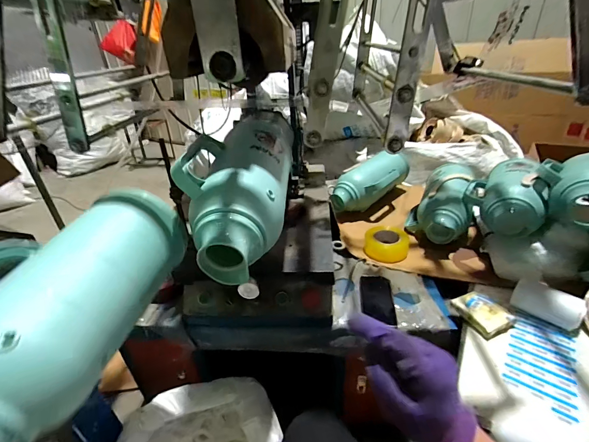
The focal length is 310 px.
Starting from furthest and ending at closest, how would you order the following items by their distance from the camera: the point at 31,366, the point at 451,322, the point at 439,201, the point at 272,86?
the point at 272,86, the point at 439,201, the point at 451,322, the point at 31,366

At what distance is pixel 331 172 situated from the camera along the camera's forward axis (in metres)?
1.51

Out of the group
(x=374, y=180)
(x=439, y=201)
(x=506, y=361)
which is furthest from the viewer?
(x=374, y=180)

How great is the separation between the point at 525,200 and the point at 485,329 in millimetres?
344

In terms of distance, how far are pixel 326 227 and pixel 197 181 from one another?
422 mm

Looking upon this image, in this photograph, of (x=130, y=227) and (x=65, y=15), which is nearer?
(x=130, y=227)

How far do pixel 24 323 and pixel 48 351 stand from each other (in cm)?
3.5

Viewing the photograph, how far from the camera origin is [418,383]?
0.28 meters

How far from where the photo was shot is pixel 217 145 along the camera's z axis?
1.805 feet

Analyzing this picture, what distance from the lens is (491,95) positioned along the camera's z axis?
2.26 meters

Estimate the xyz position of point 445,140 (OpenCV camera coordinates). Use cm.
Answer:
(92.4, -49.4, 187.9)

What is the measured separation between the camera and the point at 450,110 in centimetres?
200.7

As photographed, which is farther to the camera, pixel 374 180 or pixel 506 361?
pixel 374 180

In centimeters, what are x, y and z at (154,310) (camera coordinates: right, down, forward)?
(-35.7, 22.7, 78.4)

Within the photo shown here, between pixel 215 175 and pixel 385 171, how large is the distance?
770 mm

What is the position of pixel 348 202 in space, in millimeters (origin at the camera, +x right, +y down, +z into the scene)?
(187, -64, 1065)

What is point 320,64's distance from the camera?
40.3cm

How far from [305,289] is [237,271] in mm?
306

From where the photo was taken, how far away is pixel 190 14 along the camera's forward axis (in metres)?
0.43

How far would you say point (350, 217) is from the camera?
110.1 centimetres

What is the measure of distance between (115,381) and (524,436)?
1.45 m

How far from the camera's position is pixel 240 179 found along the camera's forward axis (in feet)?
1.49
